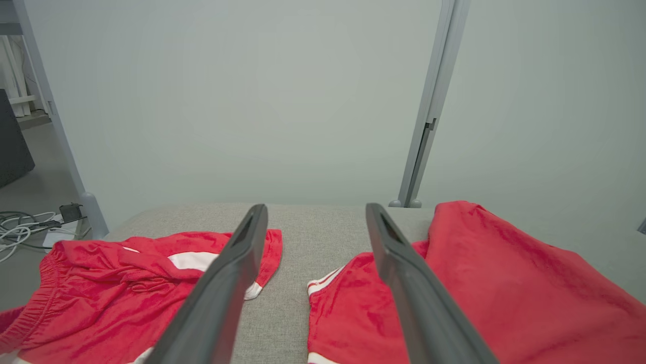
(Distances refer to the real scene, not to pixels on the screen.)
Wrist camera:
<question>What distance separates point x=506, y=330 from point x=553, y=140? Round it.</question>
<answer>31 inches</answer>
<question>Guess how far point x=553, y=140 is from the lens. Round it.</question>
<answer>29 inches</answer>
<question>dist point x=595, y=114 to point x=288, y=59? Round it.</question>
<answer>37 inches</answer>
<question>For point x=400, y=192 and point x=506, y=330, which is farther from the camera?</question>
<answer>point x=400, y=192</answer>
